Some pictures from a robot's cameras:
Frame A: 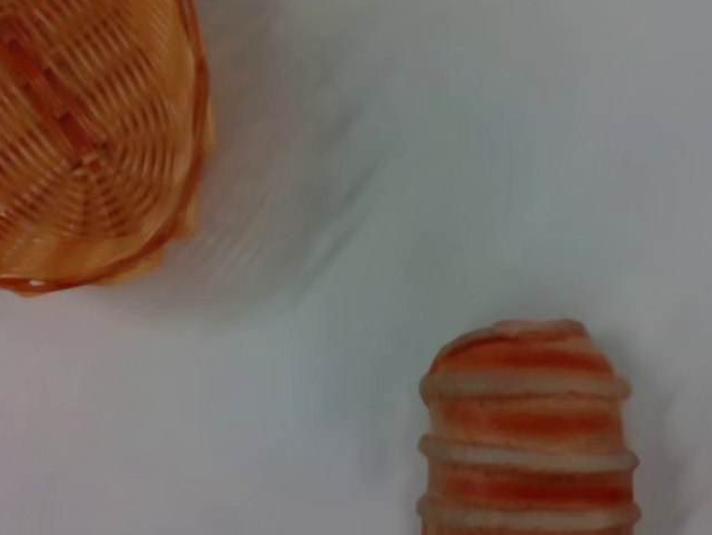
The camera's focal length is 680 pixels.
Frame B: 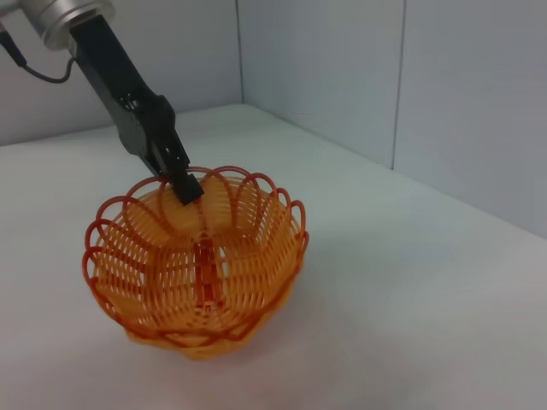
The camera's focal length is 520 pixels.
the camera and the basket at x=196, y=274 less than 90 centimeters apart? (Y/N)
Y.
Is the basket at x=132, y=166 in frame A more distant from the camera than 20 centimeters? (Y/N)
Y.
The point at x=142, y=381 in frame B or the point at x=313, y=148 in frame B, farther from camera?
Farther: the point at x=313, y=148 in frame B
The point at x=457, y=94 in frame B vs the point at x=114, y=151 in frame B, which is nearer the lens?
The point at x=457, y=94 in frame B is in front.
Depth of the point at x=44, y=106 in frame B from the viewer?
It's 75.6 centimeters away.
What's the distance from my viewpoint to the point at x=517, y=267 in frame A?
It's about 23.5 centimeters away.
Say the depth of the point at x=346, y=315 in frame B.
Close to 37.7 centimeters.
